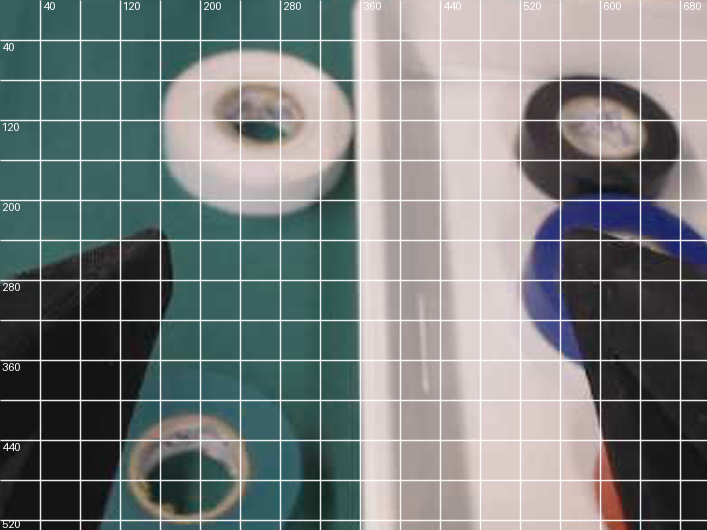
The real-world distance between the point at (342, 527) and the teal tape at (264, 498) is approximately three centimetres.
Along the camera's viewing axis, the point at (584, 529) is thirty-nine centimetres out.
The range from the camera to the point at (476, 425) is forty-one centimetres.
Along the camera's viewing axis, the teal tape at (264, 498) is thirty-seven centimetres out.
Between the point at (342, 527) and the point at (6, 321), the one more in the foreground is the point at (6, 321).
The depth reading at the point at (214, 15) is fifty-three centimetres.
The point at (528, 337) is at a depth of forty-four centimetres.
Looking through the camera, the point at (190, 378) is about thirty-nine centimetres away.
